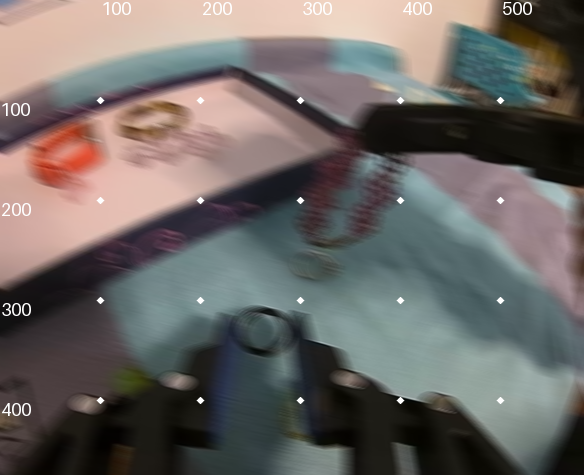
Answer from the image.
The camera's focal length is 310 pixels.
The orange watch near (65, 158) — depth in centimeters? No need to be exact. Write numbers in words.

seventeen centimetres

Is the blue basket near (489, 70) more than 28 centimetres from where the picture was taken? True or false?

true

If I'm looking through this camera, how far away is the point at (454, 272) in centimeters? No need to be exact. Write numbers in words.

eighteen centimetres

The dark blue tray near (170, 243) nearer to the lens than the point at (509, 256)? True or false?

true

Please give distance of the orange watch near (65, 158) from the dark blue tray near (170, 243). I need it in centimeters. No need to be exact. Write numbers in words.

twelve centimetres

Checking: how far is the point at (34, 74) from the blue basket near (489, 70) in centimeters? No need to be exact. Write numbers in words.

ninety-six centimetres

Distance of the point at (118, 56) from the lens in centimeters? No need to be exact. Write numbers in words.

twenty-seven centimetres

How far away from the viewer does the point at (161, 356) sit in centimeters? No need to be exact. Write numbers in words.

twelve centimetres

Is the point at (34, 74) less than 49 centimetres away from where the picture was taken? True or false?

true

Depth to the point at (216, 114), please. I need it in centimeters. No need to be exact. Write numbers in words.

twenty-six centimetres

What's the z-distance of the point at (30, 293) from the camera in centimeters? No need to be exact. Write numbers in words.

ten centimetres

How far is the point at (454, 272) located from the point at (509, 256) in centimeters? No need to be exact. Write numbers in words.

seven centimetres

